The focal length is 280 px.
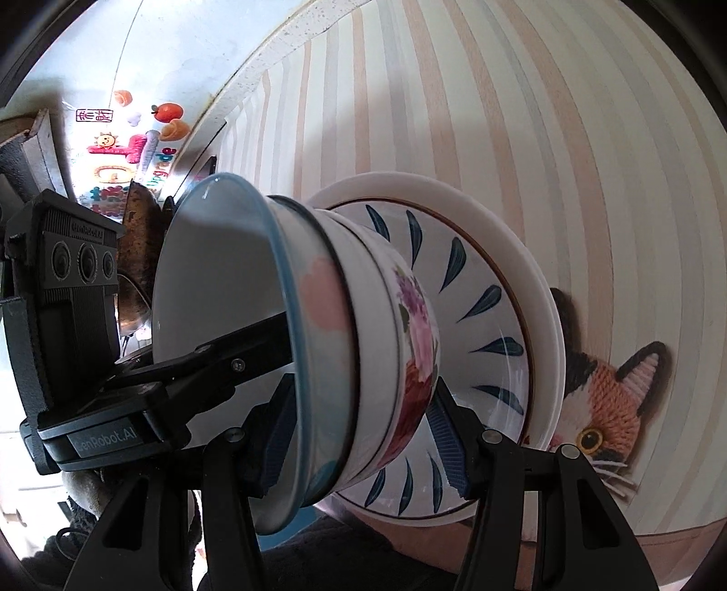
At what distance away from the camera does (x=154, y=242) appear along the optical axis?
1.155 feet

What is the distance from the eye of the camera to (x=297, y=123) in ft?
0.75

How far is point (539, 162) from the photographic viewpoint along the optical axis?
107 millimetres

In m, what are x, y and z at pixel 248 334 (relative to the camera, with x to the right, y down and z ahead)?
(-0.041, 0.010, 0.097)

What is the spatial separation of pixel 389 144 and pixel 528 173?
9.3 cm

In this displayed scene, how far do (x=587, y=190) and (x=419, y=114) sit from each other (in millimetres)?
112

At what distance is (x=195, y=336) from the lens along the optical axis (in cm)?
12.7

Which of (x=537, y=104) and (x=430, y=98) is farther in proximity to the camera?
(x=430, y=98)

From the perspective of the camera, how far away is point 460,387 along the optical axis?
0.443ft

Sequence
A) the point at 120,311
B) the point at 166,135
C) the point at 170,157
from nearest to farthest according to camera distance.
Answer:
the point at 120,311 < the point at 166,135 < the point at 170,157

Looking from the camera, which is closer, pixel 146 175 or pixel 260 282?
pixel 260 282

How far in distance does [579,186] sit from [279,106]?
0.997ft

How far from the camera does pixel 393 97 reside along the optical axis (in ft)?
0.52

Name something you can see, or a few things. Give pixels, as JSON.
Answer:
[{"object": "cat-face mat", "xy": [604, 395]}]

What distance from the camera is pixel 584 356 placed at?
10.0 centimetres

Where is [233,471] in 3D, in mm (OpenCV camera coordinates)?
(-34, 43, 60)

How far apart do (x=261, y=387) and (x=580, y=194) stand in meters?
0.19

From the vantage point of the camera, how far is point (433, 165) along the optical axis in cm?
14.6
